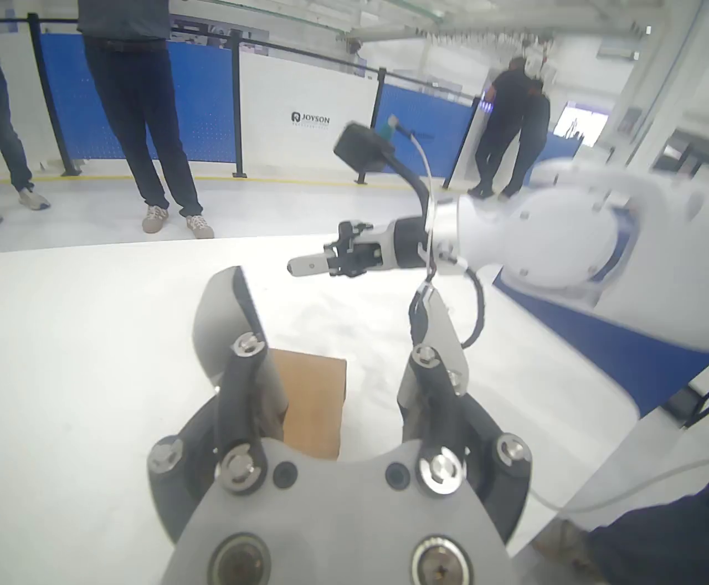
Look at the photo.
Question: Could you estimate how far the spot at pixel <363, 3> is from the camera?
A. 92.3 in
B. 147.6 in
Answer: B

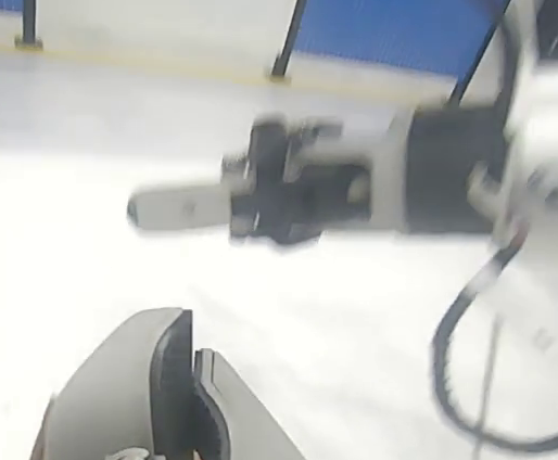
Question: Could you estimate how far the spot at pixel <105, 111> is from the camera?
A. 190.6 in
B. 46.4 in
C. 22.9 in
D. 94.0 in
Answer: D

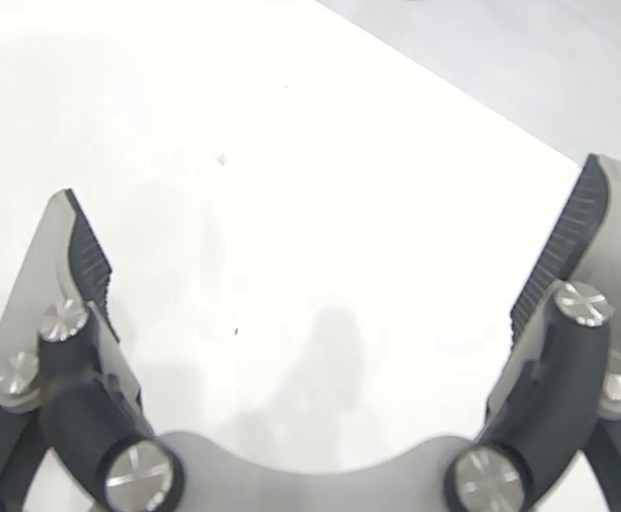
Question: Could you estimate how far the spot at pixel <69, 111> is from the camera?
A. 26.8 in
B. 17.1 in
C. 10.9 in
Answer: C

